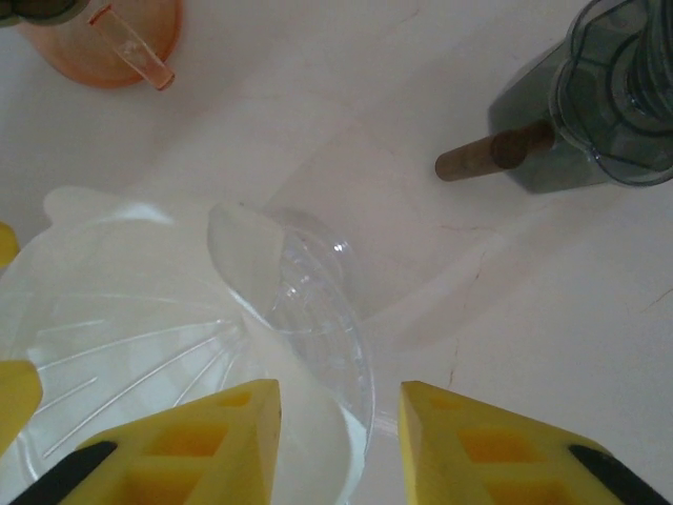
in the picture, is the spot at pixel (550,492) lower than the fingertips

Yes.

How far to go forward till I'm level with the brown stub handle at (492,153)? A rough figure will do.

Around 0.13 metres forward.

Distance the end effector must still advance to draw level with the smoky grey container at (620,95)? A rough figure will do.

I'd say 0.13 metres.

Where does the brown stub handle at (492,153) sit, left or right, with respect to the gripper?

Right for the brown stub handle at (492,153).

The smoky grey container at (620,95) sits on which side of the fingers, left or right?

I'm going with right.

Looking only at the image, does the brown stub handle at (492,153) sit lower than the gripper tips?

No.

